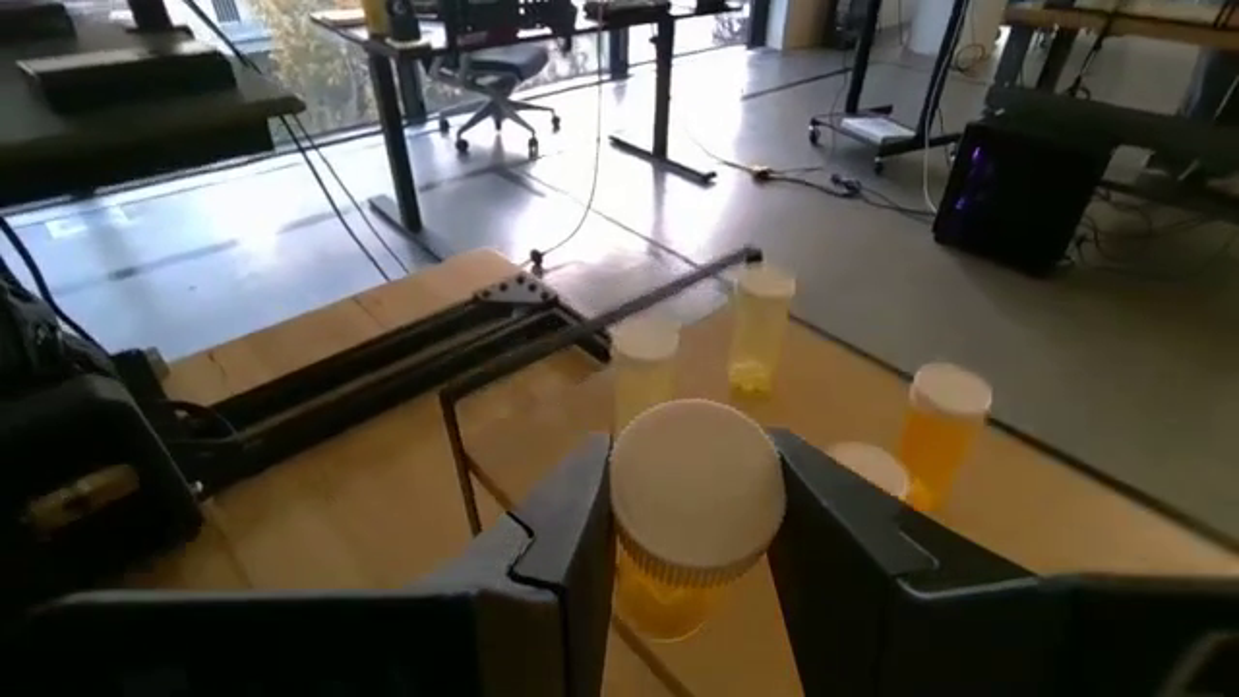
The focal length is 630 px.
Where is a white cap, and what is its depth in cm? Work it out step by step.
Position in the image: (699, 496)
Edges: (697, 399), (697, 581)
Apparent size = 581 − 399 = 182 px
Real size ≈ 2.6 cm
Distance = focal length × real size / apparent size = 630 × 2.6 / 182 = 9.0 cm
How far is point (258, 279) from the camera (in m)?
2.345
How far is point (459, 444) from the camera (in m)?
0.278
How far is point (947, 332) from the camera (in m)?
2.043
